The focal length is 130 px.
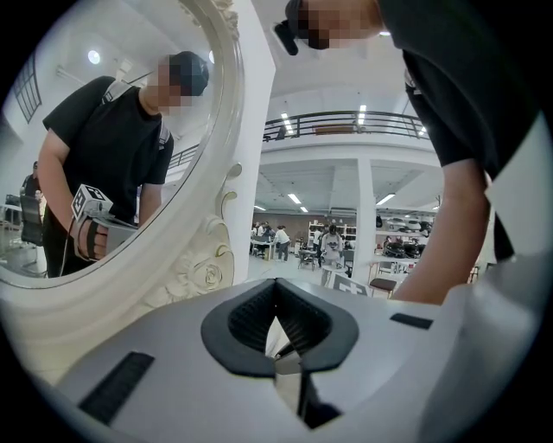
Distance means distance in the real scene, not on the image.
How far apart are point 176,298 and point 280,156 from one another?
101.58 inches

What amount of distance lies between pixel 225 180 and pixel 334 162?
236.0cm

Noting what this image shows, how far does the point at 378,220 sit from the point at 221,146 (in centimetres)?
273.0

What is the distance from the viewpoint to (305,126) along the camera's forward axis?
2.417 m

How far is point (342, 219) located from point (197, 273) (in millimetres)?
4996

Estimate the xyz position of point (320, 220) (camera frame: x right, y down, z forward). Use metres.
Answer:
(1.592, 0.050, 4.555)

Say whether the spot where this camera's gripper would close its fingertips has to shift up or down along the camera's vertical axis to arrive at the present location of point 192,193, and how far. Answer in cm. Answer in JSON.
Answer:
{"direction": "up", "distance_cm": 9.0}

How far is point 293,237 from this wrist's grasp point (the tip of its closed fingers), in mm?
4751

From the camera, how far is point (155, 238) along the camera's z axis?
4.88 inches

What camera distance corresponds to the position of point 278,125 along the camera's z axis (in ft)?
8.827

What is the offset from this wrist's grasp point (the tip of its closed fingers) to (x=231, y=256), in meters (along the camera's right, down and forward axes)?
(-0.102, 0.026, 0.150)

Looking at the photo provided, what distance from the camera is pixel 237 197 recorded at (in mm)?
330

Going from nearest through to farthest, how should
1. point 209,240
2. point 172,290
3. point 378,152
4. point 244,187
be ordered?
point 172,290 < point 209,240 < point 244,187 < point 378,152

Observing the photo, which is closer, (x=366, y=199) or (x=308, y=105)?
(x=366, y=199)

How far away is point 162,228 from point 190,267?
7.4 centimetres

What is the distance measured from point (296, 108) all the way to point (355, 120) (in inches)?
68.75

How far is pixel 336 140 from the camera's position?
1902mm

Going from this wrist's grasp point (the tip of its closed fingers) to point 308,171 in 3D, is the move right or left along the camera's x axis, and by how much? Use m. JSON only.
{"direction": "right", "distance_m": 0.690}

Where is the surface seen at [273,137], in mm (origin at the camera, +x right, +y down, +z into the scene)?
(-56, -1882, 2718)

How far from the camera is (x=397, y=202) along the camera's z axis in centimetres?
294.2

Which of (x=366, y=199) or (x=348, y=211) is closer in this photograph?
(x=366, y=199)

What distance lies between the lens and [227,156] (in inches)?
8.96

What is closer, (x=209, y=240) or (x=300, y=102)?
(x=209, y=240)

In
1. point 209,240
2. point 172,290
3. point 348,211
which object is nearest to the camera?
point 172,290

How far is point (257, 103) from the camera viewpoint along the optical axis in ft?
1.277

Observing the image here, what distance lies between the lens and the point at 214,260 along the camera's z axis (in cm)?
21.9

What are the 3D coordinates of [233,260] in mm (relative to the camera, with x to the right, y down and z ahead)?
(-91, 89, 266)
